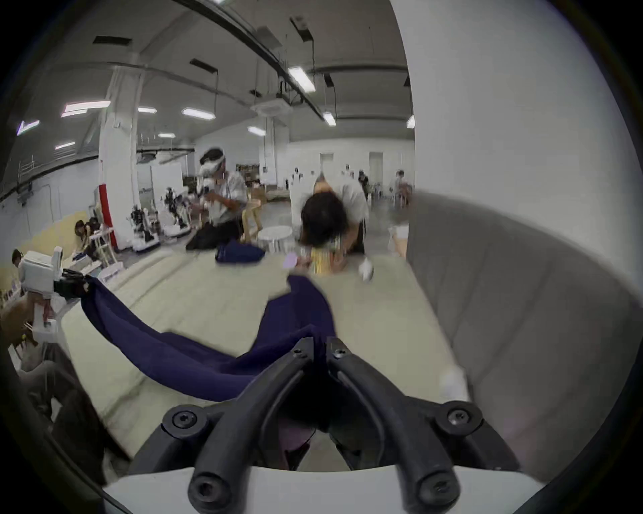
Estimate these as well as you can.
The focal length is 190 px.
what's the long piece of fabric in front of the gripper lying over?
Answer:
the pale bed-like surface
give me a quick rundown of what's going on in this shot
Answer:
A gripper is over a pale padded surface that looks like a bed, with a stretch of dark cloth in front of it. A dark-haired person is bent over the far edge, and someone with a white headset is standing further back. Behind them is a big white room with ceiling strip lights, stools and other people.
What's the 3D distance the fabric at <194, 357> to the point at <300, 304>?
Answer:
364 mm.
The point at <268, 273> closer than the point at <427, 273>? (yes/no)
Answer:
No.
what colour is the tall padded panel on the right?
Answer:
grey
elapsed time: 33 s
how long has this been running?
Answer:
33 s
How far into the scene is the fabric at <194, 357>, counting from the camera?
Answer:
392 mm.
